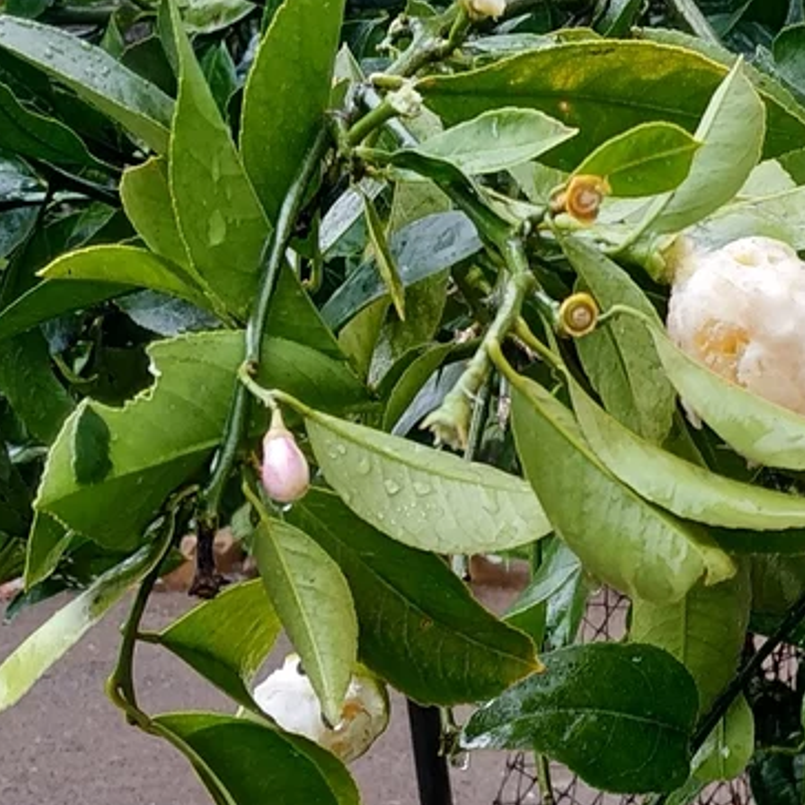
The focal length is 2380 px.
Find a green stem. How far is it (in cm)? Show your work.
Position in the image: (259, 328)
Endpoints: (204, 527), (326, 120)
Apparent size = sqrt((326 - 204)**2 + (527 - 120)**2) = 425 px
True size ~ 12.0 cm
Distance = focal length * true size / apparent size = 2380 * 12.0 / 425 = 67.2 cm
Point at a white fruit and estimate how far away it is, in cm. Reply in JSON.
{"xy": [770, 326], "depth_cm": 59.9}
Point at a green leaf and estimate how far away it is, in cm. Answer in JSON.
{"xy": [304, 34], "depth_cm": 65.1}
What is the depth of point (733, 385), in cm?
59.4
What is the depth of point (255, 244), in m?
0.672
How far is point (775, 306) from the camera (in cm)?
59.9
